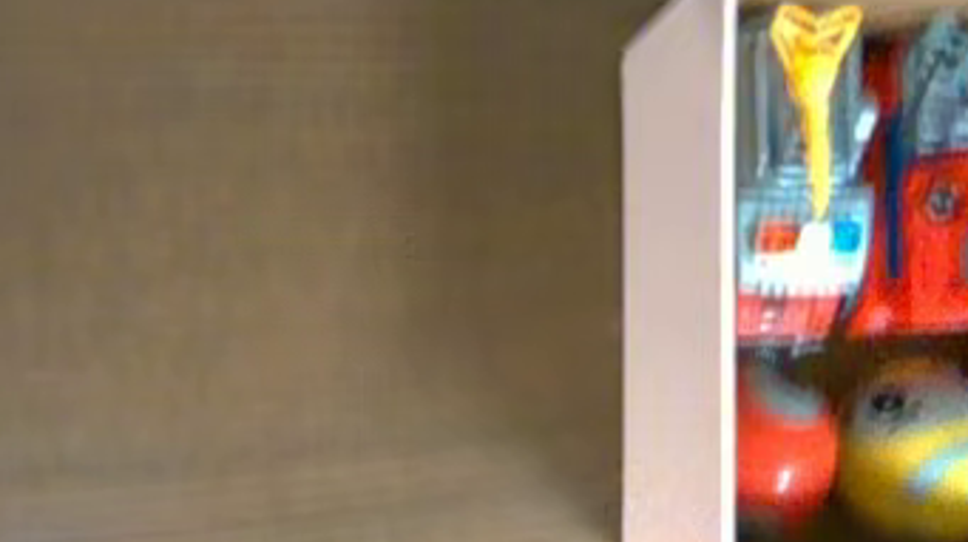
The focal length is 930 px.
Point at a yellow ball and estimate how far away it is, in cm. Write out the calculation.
Pixel: (935, 438)
Edges: (911, 541), (954, 371)
Apparent size = sqrt((954 - 911)**2 + (541 - 371)**2) = 175 px
True size ~ 5.8 cm
Distance = focal length * true size / apparent size = 930 * 5.8 / 175 = 30.8 cm
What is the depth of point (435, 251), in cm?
34.0
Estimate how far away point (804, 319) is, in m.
0.292
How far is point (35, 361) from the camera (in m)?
0.336
